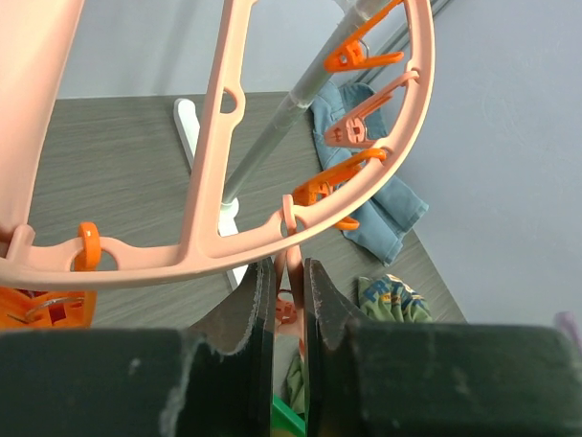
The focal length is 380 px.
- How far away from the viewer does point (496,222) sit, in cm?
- Roughly 72.9 centimetres.
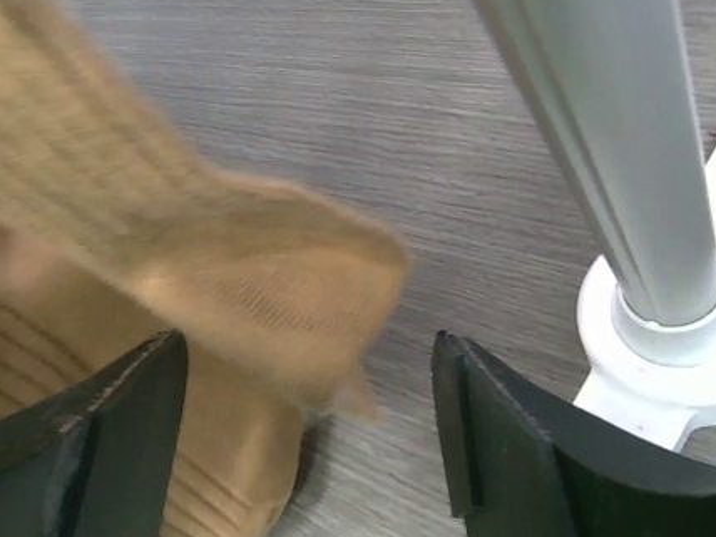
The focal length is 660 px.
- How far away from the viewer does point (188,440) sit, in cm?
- Roughly 19.7 centimetres.
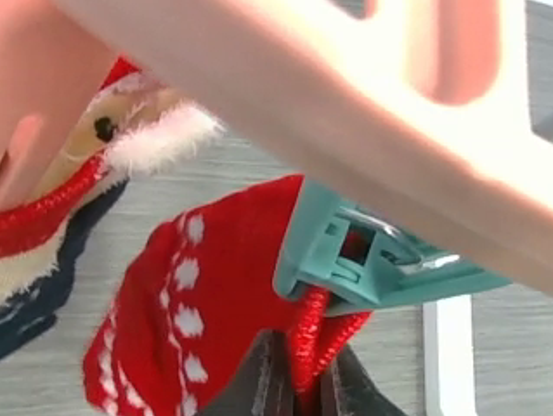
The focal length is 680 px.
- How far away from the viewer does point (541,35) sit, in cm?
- Roughly 64.7 centimetres.
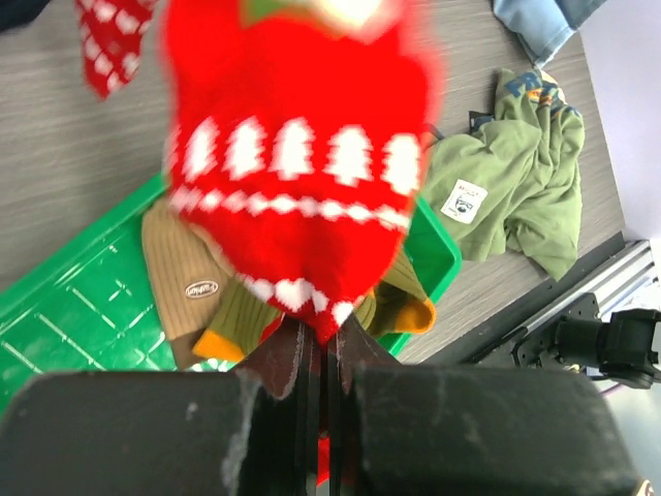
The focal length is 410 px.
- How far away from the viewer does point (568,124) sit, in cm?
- Roughly 50.2 centimetres.
